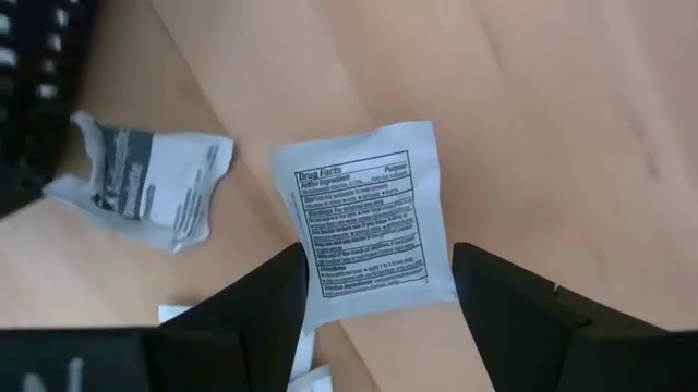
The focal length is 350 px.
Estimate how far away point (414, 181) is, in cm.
9.8
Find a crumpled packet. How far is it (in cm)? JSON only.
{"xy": [142, 179], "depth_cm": 11.6}
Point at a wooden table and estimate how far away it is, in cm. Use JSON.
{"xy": [546, 130], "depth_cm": 12.5}
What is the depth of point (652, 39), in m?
0.122
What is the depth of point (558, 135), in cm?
12.5
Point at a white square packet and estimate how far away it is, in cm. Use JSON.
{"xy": [371, 212], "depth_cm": 9.9}
